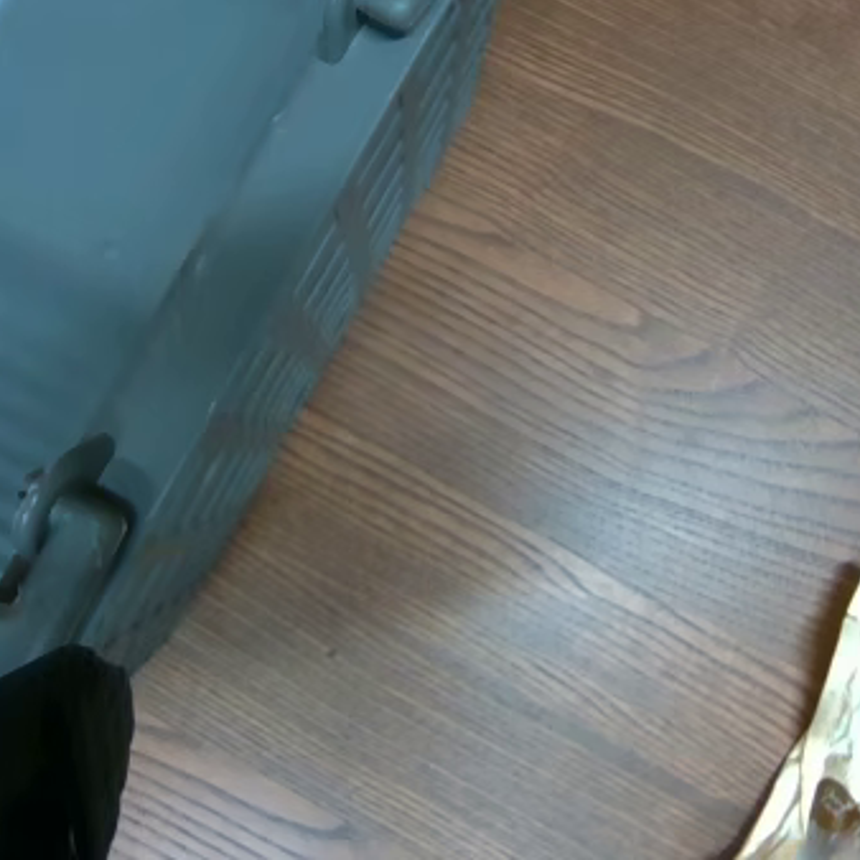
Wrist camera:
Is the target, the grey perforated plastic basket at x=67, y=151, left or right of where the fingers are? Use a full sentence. From the hand's current position, the grey perforated plastic basket at x=67, y=151 is to the left.
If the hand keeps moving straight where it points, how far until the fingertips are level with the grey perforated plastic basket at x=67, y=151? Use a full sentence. Projected onto the approach axis, the distance from the fingertips to the grey perforated plastic basket at x=67, y=151 comes to 334 mm.
